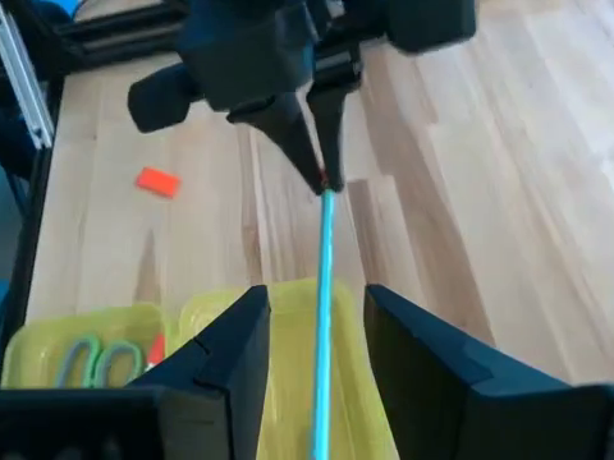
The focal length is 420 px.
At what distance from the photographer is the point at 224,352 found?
0.224ft

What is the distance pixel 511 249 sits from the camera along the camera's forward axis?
1.189ft

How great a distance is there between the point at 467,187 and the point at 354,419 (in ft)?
0.748

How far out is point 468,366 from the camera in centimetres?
6.5

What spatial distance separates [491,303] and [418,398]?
30.2 cm

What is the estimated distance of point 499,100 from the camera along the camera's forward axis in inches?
16.98

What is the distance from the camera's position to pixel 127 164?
445mm

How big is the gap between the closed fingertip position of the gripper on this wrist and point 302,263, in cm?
26.5

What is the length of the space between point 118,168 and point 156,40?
0.606ft

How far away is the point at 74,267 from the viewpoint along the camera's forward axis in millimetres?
395

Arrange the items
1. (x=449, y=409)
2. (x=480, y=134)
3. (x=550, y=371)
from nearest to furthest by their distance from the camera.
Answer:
1. (x=449, y=409)
2. (x=550, y=371)
3. (x=480, y=134)

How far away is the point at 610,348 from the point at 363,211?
8.53 inches

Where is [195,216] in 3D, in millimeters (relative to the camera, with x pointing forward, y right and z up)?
(407, -111, 13)

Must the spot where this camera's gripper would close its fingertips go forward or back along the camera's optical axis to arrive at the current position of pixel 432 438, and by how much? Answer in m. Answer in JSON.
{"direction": "back", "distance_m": 0.040}

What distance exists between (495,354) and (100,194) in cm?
44.4

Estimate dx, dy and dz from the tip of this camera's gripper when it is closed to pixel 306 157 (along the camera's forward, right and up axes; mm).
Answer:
(156, -5, 65)

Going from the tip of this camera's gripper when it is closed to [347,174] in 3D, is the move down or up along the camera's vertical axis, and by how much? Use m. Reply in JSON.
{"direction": "up", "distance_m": 0.073}

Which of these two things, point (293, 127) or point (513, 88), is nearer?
point (293, 127)

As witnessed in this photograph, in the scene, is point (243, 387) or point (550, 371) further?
point (550, 371)

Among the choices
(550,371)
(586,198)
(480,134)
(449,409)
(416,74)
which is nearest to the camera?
(449,409)

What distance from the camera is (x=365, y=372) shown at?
32.9cm

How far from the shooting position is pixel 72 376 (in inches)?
13.55

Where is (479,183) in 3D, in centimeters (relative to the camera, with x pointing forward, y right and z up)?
(39.2, 15.8, 4.3)

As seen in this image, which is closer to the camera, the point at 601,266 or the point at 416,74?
the point at 601,266

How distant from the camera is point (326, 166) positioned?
0.270 meters

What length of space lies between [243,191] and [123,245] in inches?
5.14

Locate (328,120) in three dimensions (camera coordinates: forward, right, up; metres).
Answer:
(0.244, 0.012, 0.064)
